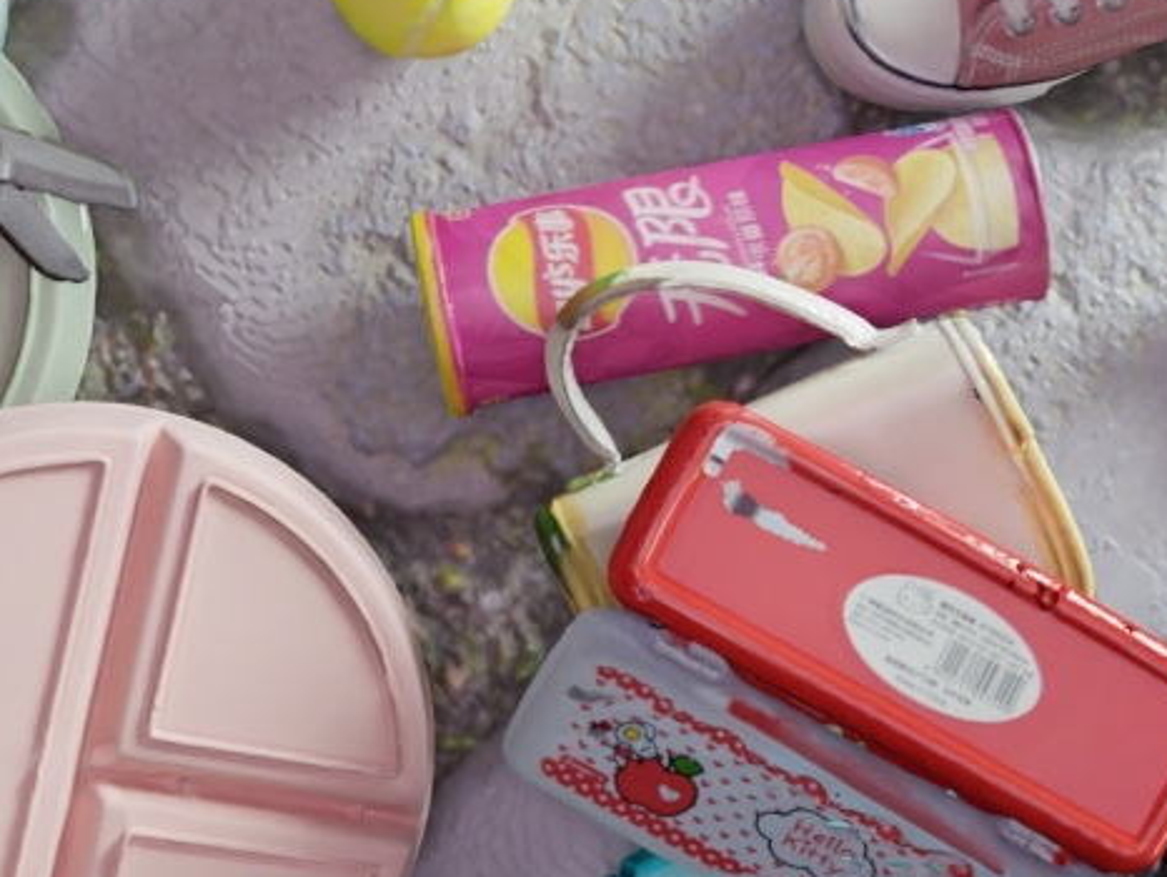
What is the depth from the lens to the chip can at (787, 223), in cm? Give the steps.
Edge pixels: (427, 320), (1043, 198)
True span across the view ≈ 21.5 cm
Span in the image = √((1043 - 427)² + (320 - 198)²) = 628 px
Focal length ≈ 2300 px
Depth = focal length × true span / span in the image = 2300 × 21.5 / 628 = 78.7 cm
